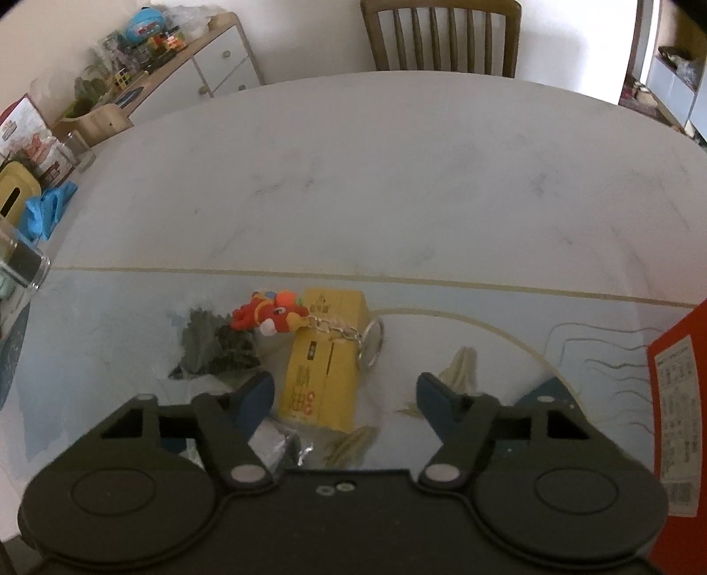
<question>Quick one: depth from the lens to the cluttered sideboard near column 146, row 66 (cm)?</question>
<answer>61.6 centimetres</answer>
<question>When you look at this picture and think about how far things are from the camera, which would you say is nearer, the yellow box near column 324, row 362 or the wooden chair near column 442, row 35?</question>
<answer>the yellow box</answer>
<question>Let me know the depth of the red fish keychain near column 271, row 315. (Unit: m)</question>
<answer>0.157 metres</answer>
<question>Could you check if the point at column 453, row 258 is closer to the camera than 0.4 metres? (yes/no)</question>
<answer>yes</answer>
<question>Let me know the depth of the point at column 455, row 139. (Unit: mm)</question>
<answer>252 millimetres</answer>
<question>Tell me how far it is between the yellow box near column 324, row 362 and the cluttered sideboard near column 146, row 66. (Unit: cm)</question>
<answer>99.6 centimetres</answer>
